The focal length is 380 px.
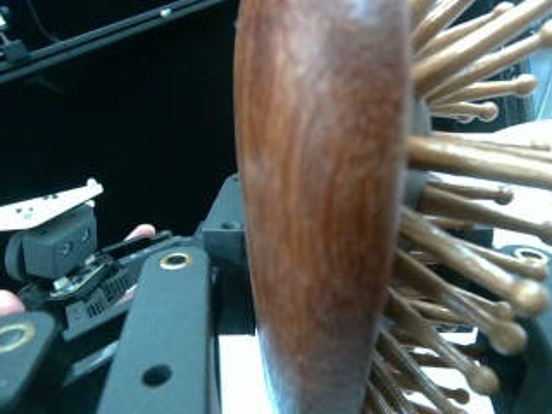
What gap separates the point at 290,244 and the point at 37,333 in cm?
4.3

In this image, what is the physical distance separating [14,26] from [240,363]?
3.268 feet

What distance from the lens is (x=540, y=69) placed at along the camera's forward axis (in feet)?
5.036

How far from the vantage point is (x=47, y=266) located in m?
0.249

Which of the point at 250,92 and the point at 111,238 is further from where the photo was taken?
the point at 111,238

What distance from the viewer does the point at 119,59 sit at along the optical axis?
41.56 inches

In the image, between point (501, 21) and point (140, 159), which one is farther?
point (140, 159)

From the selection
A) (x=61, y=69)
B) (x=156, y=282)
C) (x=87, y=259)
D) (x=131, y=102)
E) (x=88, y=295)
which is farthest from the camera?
(x=131, y=102)

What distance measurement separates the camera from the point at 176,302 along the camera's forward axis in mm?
67

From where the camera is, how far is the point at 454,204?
7.0 cm

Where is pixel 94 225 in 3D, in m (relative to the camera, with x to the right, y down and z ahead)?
(-0.131, 0.013, 0.281)

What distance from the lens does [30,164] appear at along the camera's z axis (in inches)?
41.36

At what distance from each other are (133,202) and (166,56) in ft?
1.478

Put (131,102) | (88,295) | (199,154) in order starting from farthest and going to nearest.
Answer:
1. (199,154)
2. (131,102)
3. (88,295)

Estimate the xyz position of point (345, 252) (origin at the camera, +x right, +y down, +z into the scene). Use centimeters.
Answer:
(1.0, 0.6, 5.2)

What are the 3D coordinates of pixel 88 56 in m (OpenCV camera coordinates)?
(-0.479, -0.389, 0.998)

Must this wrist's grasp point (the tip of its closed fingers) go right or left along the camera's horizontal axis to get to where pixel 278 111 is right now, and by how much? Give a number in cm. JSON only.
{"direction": "left", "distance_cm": 1.7}

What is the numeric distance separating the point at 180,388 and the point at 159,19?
115.7 centimetres

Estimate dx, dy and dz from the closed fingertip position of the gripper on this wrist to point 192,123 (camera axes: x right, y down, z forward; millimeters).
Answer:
(-278, -269, 1088)

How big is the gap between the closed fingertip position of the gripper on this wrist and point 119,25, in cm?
109.0

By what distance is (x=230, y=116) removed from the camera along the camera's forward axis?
124.6cm

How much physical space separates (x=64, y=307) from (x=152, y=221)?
1.029m

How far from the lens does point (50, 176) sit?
3.557ft

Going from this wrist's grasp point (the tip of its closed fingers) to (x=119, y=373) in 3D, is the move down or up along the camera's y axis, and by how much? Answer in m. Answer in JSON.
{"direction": "down", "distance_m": 0.017}

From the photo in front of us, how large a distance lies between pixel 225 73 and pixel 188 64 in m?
0.116

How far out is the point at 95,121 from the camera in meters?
1.085

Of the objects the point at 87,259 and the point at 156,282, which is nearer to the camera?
the point at 156,282
